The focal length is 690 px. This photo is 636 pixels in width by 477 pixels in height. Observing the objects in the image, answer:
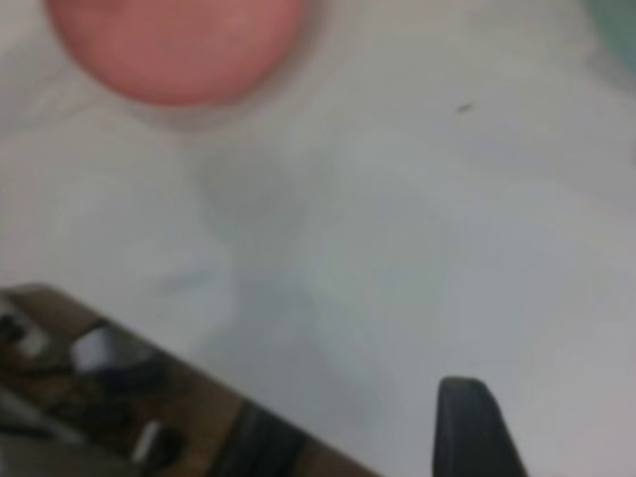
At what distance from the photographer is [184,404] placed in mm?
1522

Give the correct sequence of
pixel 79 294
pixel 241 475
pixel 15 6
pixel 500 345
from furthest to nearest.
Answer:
pixel 241 475 > pixel 15 6 > pixel 79 294 > pixel 500 345

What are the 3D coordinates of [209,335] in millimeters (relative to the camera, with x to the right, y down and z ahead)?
(-76, 68, 480)

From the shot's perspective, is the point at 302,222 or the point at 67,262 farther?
the point at 67,262

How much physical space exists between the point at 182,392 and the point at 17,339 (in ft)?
1.350

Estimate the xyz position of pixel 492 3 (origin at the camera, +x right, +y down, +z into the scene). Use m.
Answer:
(0.122, -0.165, 0.500)

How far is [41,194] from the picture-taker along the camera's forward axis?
1.888ft

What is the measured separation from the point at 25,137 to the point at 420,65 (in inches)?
13.61

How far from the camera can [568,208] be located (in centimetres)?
43.2

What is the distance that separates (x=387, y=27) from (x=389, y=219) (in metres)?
0.153

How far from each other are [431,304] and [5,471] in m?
0.863

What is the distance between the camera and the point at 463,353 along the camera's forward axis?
42.1cm

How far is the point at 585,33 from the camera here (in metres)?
0.469

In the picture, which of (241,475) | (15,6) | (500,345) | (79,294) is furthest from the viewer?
(241,475)

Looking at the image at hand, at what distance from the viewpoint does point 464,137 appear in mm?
470

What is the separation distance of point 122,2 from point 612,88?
0.379 metres

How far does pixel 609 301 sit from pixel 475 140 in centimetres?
13.4

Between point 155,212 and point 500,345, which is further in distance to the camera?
point 155,212

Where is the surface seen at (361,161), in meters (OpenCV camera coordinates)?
(0.030, -0.054, 0.489)

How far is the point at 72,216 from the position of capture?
0.556 metres

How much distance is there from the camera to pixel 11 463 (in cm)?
105.3

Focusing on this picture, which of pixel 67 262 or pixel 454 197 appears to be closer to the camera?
pixel 454 197

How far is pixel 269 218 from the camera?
49.7cm
